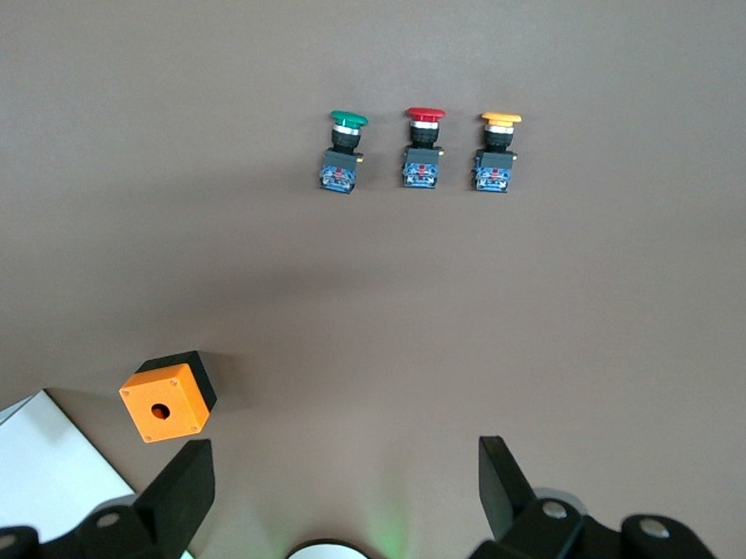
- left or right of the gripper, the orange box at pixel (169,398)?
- left
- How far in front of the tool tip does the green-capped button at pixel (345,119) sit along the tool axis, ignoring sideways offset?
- 29.8 centimetres
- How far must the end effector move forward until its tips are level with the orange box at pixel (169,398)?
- 33.7 centimetres
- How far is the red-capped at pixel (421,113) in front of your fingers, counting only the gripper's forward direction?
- 29.6 centimetres
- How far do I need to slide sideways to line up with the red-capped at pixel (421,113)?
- right 5.8 centimetres
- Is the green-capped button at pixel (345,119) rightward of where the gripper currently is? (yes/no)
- no
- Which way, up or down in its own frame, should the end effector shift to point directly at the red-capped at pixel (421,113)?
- up
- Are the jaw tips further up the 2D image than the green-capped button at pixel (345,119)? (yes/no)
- no
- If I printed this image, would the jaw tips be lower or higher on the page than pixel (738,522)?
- higher
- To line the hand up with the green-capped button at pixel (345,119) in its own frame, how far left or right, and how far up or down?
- left 1.6 centimetres, up 18.4 centimetres
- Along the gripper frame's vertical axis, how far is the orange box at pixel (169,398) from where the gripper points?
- down 11.3 centimetres
